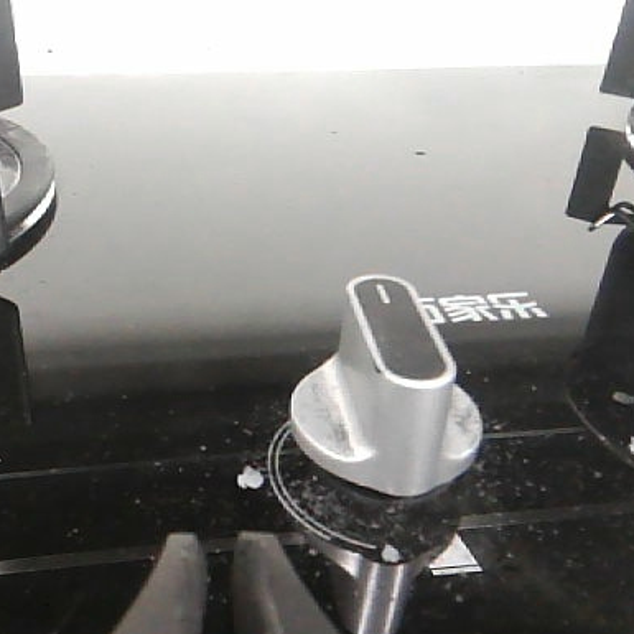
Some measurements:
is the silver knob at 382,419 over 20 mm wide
yes

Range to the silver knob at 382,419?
160 mm

